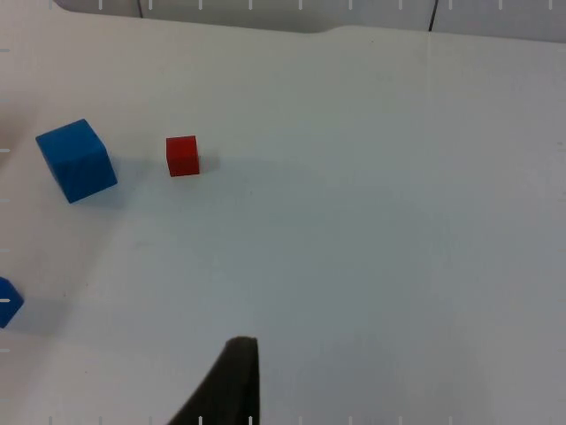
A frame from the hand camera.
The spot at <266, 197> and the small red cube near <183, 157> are 9 centimetres apart.
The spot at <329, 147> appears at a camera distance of 58 centimetres.
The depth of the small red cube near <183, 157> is 53 centimetres.
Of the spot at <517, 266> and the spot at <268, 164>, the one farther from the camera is the spot at <268, 164>.
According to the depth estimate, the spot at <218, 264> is 48 centimetres from the camera.
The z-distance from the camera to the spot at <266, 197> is 53 centimetres.
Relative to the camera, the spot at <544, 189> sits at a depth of 55 centimetres.
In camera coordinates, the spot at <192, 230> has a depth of 50 centimetres.
